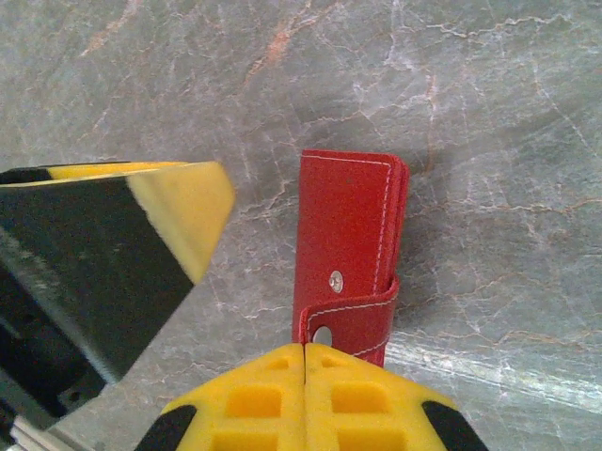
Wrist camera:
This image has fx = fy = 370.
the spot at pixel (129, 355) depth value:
0.100 m
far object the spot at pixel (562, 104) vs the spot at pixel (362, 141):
the spot at pixel (362, 141)
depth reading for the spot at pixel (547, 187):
0.140 m
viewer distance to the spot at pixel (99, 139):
0.287 m
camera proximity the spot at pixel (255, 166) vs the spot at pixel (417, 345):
the spot at pixel (417, 345)
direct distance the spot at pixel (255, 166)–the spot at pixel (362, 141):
0.067 m
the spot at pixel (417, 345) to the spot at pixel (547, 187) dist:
0.092 m
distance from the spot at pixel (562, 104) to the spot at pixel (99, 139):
0.300 m
